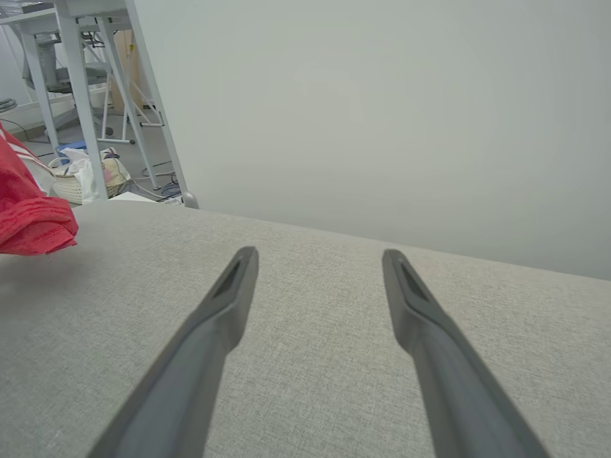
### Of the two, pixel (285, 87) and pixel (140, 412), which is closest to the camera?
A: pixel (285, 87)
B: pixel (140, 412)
B

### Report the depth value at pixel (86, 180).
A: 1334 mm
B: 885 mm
A

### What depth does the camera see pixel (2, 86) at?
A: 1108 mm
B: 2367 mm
B

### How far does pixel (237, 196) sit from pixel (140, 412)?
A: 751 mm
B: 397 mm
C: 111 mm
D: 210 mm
A

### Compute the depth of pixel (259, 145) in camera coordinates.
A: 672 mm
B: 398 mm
A

